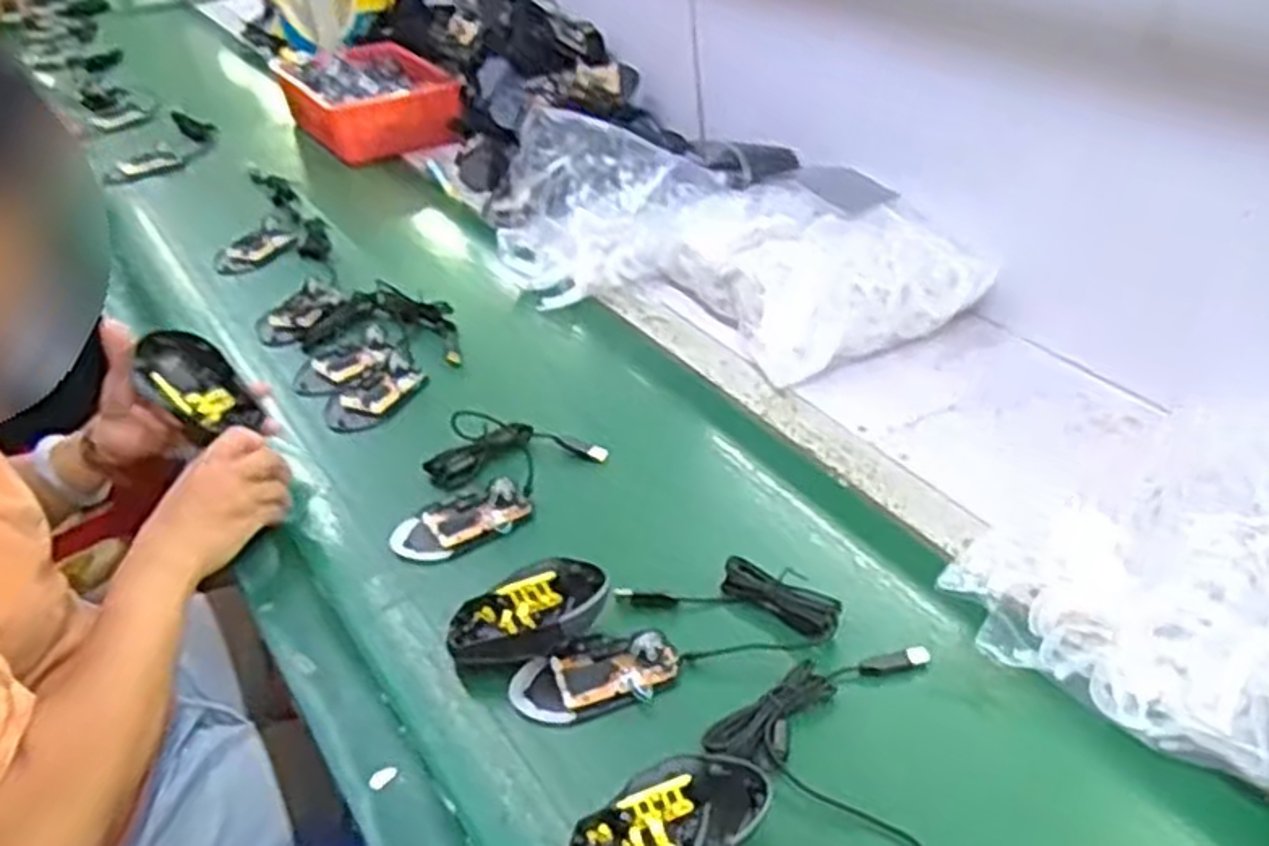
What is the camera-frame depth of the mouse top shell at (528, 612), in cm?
71.7
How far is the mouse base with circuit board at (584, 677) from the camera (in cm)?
68.5
